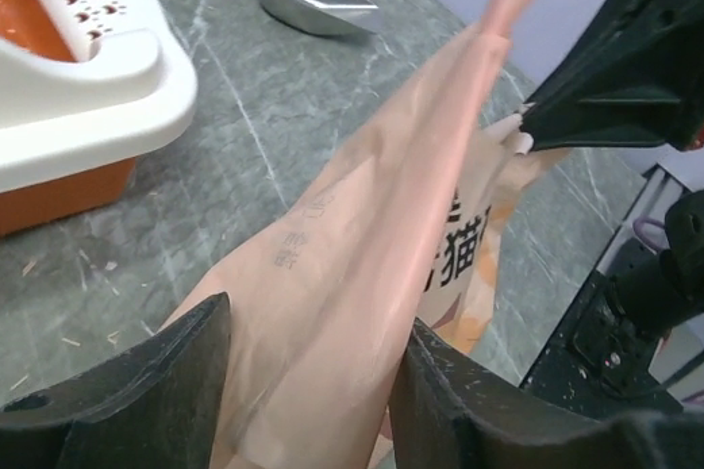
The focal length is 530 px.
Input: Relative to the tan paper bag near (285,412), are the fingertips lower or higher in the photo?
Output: higher
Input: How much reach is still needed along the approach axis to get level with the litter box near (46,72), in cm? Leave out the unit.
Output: 12.4
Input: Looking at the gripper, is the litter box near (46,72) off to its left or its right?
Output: left
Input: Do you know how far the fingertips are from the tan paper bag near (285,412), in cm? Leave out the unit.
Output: 3.4
